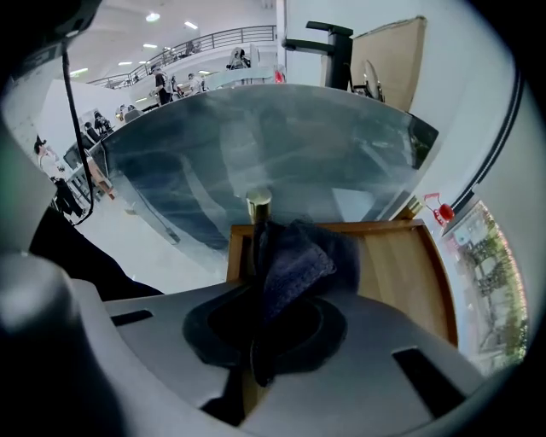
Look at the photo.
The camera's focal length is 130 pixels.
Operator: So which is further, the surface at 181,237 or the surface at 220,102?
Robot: surface at 181,237
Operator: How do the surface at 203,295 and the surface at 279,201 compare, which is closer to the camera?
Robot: surface at 203,295
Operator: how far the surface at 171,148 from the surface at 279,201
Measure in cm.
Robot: 14.7
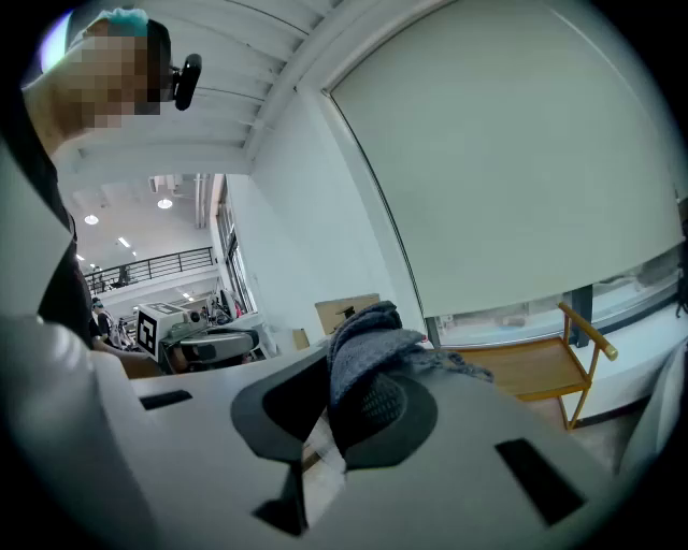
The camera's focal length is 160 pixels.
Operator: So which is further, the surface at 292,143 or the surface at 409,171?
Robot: surface at 292,143
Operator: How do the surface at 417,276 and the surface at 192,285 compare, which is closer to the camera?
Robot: surface at 417,276
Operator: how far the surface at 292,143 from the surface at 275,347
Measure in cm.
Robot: 198.7
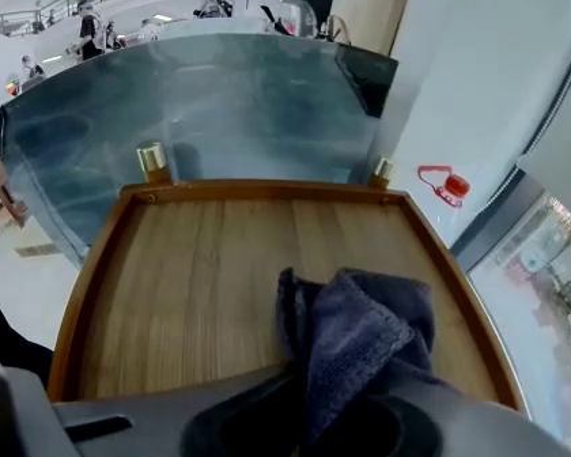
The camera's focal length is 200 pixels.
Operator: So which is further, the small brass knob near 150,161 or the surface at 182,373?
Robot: small brass knob near 150,161
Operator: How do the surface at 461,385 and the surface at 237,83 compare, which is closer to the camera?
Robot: surface at 461,385
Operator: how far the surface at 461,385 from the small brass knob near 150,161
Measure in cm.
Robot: 30.8
